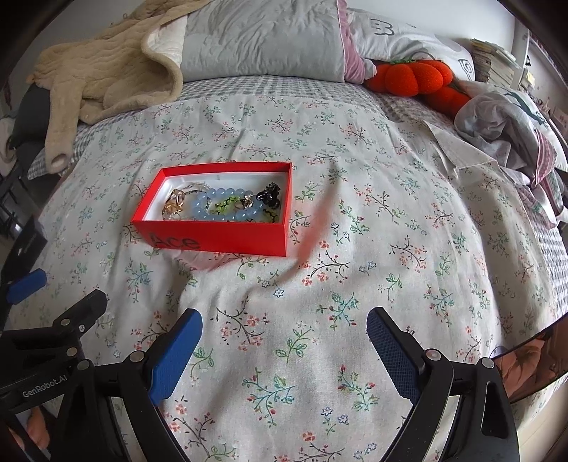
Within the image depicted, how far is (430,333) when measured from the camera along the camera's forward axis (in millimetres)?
190

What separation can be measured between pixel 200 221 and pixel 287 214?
0.085m

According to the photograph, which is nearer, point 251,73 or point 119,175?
point 119,175

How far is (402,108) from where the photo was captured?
0.494 meters

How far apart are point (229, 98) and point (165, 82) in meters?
0.289

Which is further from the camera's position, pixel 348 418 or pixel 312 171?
pixel 312 171

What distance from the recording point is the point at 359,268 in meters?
0.240

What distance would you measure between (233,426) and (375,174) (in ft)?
1.243

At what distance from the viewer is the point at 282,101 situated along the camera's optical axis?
1.351 feet

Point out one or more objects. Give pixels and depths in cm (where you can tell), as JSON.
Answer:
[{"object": "grey pillow", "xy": [263, 39]}, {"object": "black hair clip", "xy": [268, 194], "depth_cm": 21.8}, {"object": "orange plush toy", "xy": [415, 76]}]

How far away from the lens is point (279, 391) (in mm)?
162

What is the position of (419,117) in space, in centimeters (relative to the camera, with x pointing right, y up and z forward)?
(37.3, 36.7, 44.0)

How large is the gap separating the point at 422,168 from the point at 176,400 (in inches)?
20.74

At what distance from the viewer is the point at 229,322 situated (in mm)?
202

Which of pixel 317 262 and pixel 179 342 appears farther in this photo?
pixel 317 262

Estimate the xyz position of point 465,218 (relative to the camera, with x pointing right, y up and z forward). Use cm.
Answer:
(30.4, 5.4, 27.5)

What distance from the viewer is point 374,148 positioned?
15.17 inches

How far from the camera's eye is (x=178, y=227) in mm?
207
